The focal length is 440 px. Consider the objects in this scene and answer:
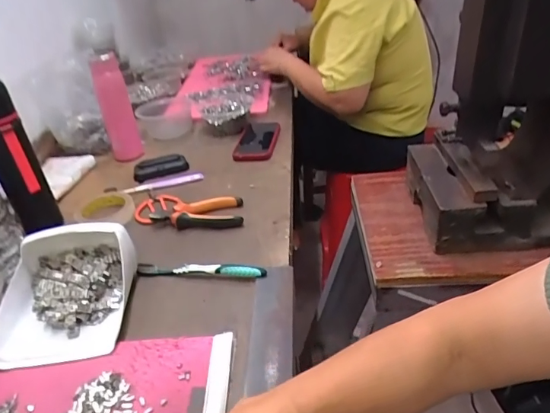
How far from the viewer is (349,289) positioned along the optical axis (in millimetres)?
982

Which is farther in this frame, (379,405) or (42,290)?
(42,290)

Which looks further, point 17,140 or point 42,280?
point 17,140

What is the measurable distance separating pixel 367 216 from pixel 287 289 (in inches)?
9.74

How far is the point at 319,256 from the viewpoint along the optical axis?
5.457ft

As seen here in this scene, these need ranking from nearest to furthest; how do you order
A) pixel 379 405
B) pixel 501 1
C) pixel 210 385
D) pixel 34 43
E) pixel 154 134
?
pixel 379 405
pixel 210 385
pixel 501 1
pixel 34 43
pixel 154 134

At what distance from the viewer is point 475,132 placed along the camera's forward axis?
2.018 ft

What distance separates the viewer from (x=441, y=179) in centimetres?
67.5

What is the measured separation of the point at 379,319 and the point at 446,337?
300 millimetres

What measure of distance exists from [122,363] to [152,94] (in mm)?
943

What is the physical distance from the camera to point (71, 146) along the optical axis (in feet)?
3.276

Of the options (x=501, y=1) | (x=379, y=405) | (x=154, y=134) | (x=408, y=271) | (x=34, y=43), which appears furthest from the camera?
(x=154, y=134)

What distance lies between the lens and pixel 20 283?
1.865 feet

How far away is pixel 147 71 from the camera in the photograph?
1.439 m

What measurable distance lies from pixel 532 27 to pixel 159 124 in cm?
78.9

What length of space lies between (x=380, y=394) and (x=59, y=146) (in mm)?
915

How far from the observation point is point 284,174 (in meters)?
0.836

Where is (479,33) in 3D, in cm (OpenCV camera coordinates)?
(25.4, -21.4, 55.2)

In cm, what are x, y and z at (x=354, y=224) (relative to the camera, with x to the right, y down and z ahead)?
(15.8, 3.5, 87.3)

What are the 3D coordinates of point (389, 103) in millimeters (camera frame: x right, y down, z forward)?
(305, -274, 1176)

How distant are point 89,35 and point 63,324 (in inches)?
37.48

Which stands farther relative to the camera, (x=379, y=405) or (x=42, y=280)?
(x=42, y=280)

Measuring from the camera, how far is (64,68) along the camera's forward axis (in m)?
0.941
